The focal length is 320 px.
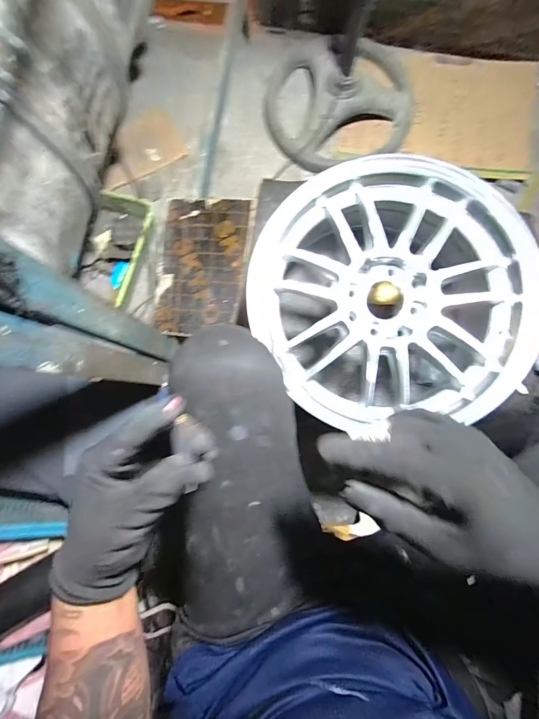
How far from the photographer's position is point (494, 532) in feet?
0.60

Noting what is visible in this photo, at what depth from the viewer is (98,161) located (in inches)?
25.50

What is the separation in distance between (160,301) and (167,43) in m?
0.90

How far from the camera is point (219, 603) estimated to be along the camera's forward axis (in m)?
0.36

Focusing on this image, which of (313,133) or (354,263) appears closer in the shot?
(354,263)

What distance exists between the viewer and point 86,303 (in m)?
0.38

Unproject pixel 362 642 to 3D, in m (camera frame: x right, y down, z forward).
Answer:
(0.095, 0.287, 0.326)

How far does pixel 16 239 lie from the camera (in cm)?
47.2

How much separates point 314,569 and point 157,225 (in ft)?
2.73

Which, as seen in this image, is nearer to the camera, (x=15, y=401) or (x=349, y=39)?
(x=15, y=401)

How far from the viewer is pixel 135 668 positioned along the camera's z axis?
0.28 m

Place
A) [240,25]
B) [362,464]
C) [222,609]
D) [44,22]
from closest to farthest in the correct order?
[362,464]
[222,609]
[44,22]
[240,25]

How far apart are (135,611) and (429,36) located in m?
1.43

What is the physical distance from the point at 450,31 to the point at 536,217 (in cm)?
59.1

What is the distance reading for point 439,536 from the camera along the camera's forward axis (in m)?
0.19

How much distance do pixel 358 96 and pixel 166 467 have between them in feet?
3.47

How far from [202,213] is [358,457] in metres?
0.67

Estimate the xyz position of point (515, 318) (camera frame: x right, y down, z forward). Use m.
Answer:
(0.360, -0.060, 0.470)

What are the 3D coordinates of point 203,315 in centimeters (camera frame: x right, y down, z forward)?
(-14.0, -9.4, 68.4)

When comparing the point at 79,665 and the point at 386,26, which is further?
the point at 386,26

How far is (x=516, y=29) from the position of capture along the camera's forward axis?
870 mm

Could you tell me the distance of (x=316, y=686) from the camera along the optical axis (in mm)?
294

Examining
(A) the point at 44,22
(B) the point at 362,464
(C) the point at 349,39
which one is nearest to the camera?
(B) the point at 362,464
